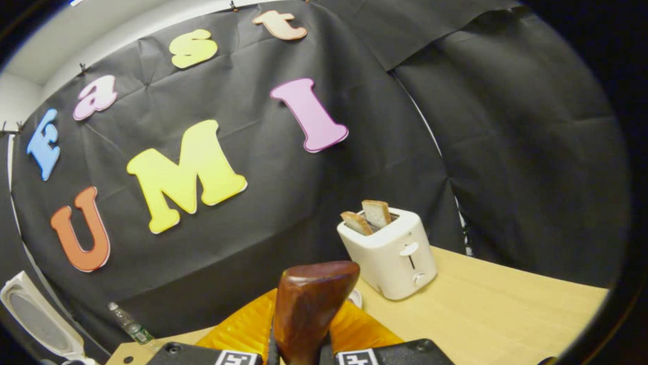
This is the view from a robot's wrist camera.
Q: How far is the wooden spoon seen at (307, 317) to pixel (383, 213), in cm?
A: 38.0
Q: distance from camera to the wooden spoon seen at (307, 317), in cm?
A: 6.6
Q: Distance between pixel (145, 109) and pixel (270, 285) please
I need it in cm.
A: 82.7
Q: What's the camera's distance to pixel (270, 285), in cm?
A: 60.4
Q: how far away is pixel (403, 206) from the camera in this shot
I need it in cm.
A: 76.2
